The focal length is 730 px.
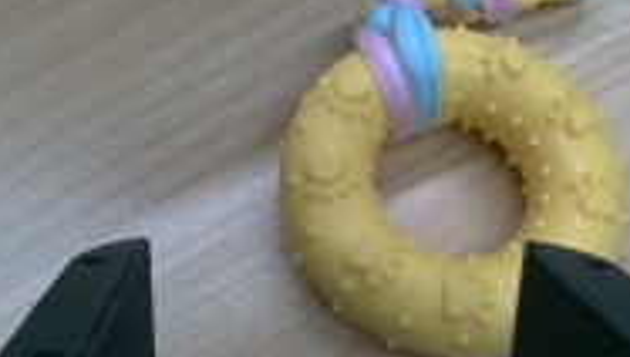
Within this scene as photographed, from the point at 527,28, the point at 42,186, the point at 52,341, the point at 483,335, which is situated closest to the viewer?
the point at 52,341

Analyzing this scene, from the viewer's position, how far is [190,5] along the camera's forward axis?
17.9 centimetres

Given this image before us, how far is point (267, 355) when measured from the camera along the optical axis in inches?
5.71

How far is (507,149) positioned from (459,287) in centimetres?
4.0

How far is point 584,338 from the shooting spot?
0.274 feet

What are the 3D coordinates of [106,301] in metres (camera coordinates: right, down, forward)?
(-0.024, 0.014, 0.082)

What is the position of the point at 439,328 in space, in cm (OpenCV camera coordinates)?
(2.2, 2.7, 13.2)

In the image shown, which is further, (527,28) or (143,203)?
(527,28)

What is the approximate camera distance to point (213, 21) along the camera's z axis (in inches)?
6.97

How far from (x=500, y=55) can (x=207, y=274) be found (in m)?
0.07

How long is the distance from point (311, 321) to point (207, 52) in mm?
68

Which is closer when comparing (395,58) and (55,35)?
(395,58)

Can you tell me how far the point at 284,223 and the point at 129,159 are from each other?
0.122ft

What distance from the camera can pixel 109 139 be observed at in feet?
0.53

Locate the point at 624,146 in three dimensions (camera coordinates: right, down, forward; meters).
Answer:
(0.070, -0.007, 0.171)

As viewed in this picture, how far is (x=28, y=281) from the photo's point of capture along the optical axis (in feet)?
0.48

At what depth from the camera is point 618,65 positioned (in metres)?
0.18

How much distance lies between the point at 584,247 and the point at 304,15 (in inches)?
3.30

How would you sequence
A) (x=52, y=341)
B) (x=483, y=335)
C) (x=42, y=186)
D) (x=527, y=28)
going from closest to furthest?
1. (x=52, y=341)
2. (x=483, y=335)
3. (x=42, y=186)
4. (x=527, y=28)

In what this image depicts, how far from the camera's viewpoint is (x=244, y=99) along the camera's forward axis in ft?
0.56

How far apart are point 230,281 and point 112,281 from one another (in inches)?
2.57

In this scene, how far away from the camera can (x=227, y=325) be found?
0.482 feet

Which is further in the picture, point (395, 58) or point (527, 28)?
point (527, 28)
